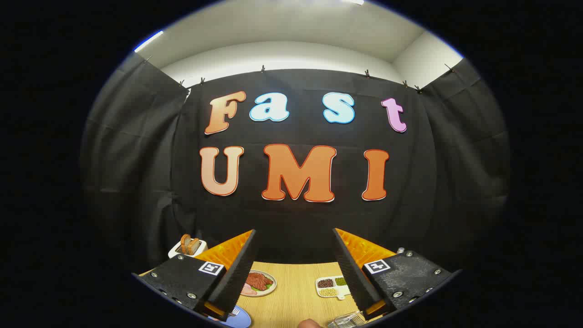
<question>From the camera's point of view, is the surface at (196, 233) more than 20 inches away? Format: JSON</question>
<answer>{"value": true}</answer>
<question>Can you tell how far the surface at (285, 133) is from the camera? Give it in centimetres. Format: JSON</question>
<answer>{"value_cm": 73.2}</answer>
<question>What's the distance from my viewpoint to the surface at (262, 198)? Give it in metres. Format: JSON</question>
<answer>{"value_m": 0.729}</answer>
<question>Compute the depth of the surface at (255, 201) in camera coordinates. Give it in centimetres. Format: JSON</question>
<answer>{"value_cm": 73.2}</answer>
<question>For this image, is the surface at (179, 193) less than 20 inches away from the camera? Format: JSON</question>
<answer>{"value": false}</answer>
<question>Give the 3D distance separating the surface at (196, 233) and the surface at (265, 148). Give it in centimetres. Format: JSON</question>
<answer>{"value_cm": 82.6}</answer>
